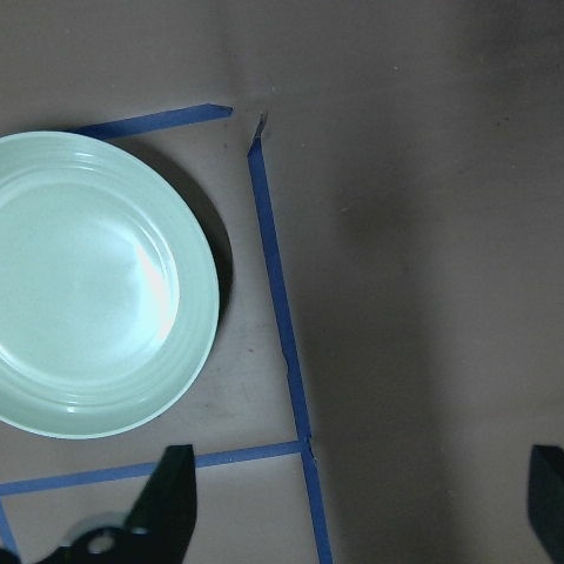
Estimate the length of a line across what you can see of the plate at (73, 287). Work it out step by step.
Physical span ≈ 19.7 cm
Opposite edges: (72, 134), (72, 437)
Span in the image = 437 − 134 = 303 px
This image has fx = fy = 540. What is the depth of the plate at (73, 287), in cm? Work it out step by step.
Distance = focal length × physical span / span in the image = 540 × 19.7 / 303 = 35.1 cm
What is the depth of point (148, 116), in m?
0.34
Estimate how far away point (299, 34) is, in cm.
33.1
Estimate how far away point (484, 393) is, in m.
0.38
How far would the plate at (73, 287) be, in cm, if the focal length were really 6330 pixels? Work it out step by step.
Distance = focal length × physical span / span in the image = 6330 × 19.7 / 303 = 411.6 cm
